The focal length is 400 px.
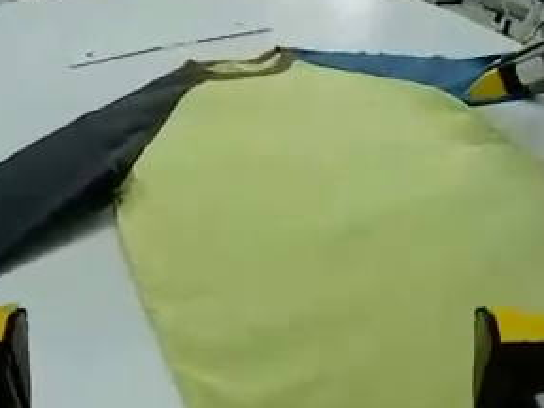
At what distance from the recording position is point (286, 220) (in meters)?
0.26

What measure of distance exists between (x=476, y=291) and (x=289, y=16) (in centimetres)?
54.5

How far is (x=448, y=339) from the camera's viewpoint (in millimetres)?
196

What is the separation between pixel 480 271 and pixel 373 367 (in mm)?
100

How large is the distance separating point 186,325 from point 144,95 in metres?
0.26

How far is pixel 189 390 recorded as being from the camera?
0.17 m

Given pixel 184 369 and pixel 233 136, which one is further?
pixel 233 136

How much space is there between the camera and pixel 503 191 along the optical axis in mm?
286

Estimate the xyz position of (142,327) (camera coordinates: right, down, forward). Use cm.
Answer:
(-6.7, 6.8, 19.9)

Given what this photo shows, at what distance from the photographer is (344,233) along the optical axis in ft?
0.83

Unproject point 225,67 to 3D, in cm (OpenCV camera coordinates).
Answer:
(-5.2, -15.4, 43.0)

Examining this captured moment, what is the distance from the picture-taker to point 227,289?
0.22m

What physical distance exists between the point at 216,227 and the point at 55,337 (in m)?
0.12

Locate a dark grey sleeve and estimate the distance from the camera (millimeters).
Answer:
(2, 212), 244 millimeters

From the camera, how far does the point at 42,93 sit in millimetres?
391

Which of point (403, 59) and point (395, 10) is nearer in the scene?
point (403, 59)

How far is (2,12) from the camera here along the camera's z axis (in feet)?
2.33

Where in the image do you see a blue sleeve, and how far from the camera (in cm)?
[399,67], 45.4 cm

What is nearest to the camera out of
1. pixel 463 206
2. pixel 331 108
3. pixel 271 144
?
pixel 463 206
